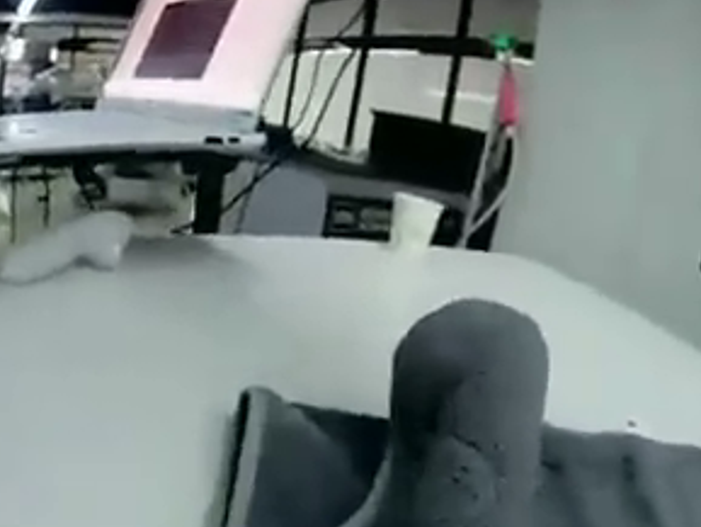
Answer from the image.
### Please tell me whether the spot at x=66, y=309 or the spot at x=340, y=61 is farther from the camera.
spot at x=340, y=61

### Tell me if the spot at x=117, y=78 is farther away than the spot at x=600, y=234. (Y/N)
N

### At what distance from the camera does the spot at x=529, y=69 appear, in feet? Digits only.
9.1

### Say the depth of the spot at x=100, y=474. In feet, please. Digits only.
0.6

### Estimate the distance between the camera and the spot at x=590, y=117. In feet, please. Digits only.
8.2

### Determine the distance from the spot at x=100, y=474 to the spot at x=117, y=78. In feet, please. Digits only.
1.9

